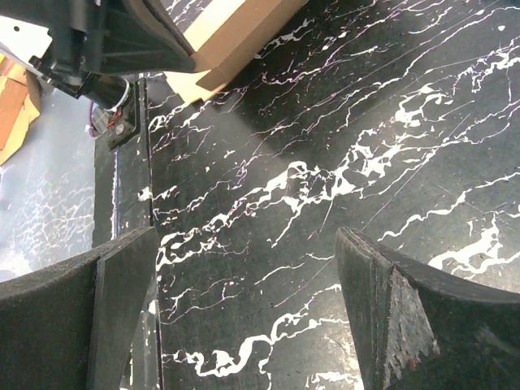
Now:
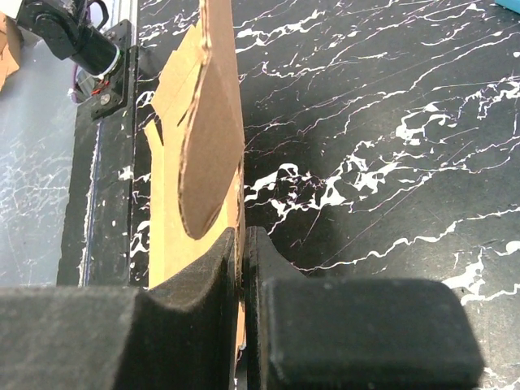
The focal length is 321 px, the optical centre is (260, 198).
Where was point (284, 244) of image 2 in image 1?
[302, 238]
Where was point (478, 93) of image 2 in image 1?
[470, 69]
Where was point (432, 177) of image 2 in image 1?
[436, 153]
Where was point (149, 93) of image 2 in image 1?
[159, 118]
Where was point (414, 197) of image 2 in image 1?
[421, 174]
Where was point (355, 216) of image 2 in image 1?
[366, 201]
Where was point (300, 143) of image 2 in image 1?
[305, 141]
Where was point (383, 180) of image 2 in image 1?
[389, 163]
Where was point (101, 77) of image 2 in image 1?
[114, 110]
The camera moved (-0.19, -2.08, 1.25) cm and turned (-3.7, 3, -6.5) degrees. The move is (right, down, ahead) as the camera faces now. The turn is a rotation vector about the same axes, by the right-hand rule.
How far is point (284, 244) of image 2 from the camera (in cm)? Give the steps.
Same point in image 1: (302, 238)
Lens distortion: small
Corrected for the turn = (302, 238) rotated by (3.7, -3, 6.5) degrees = (281, 220)
Disparity in y = 220 - 244 = -24 px
Pixels from centre = 220 - 198 = 22 px
Depth = (focal length × move down - pixels from centre × move ahead) / disparity = (321 × (-2.08) - 22 × 1.25) / (-24) = (-667.68 - 27.5) / (-24) = -695.18 / (-24) = 29.0 cm
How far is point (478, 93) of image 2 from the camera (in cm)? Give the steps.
Same point in image 1: (470, 69)
Lens distortion: small
Corrected for the turn = (470, 69) rotated by (3.7, -3, 6.5) degrees = (466, 73)
Disparity in y = 73 - 93 = -20 px
Pixels from centre = 73 - 198 = -125 px
Depth = (focal length × move down - pixels from centre × move ahead) / disparity = (321 × (-2.08) - (-125) × 1.25) / (-20) = (-667.68 - (-156.25)) / (-20) = -511.43 / (-20) = 25.6 cm
